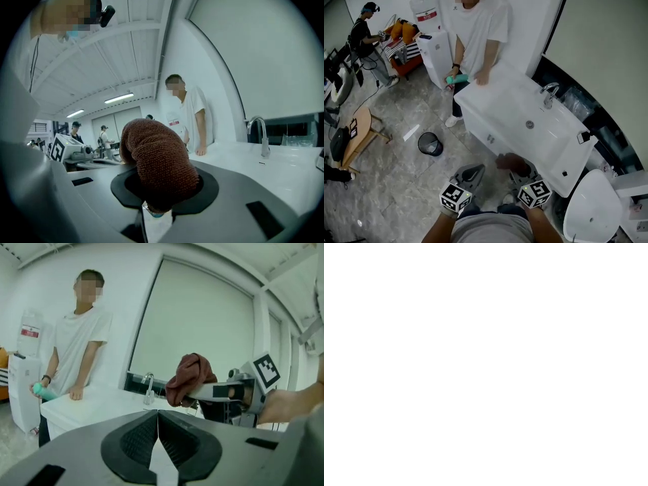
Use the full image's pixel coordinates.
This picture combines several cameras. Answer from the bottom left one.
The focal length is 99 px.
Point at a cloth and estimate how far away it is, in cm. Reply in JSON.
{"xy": [191, 379], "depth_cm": 15.5}
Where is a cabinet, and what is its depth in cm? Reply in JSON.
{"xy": [84, 407], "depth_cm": 46.0}
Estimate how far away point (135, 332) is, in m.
0.917
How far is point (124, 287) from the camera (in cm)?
78.9
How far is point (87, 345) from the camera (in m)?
0.552
